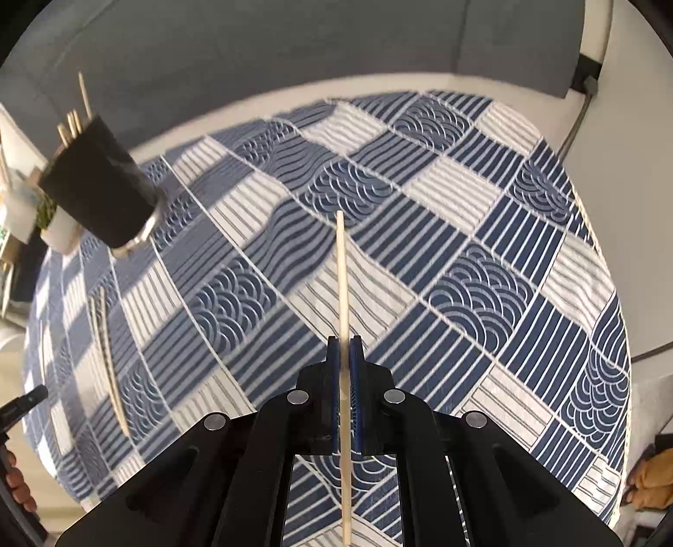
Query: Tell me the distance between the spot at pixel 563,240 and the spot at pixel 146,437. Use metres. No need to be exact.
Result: The segment joining the spot at pixel 563,240 and the spot at pixel 146,437 has a length of 0.43 metres.
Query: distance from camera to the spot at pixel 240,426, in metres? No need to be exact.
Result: Relative to the camera, the spot at pixel 240,426 sits at a depth of 0.06 metres.
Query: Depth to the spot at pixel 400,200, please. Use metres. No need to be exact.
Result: The spot at pixel 400,200 sits 0.23 metres from the camera.
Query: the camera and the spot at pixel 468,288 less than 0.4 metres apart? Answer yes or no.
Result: yes
